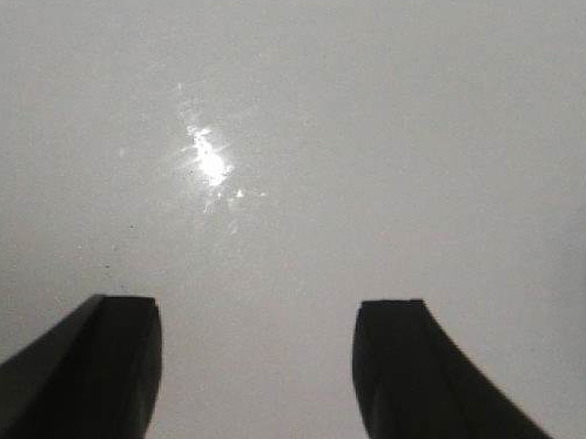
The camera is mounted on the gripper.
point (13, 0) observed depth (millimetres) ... 425
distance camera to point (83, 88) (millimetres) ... 396
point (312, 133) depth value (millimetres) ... 389
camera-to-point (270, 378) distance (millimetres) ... 325
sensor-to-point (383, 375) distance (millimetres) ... 93
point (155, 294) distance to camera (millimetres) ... 340
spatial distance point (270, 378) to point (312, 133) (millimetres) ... 163
